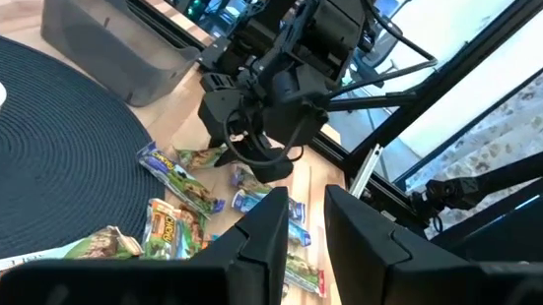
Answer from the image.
As seen from the camera, a string stretched from the gripper to the Chewy bar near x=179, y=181 would run in which direction, left or right? left
Which side of centre would the grey tray near x=94, y=30 appear on in a copy of this photo wrongly mirrored left-to-right twice, right or left? left
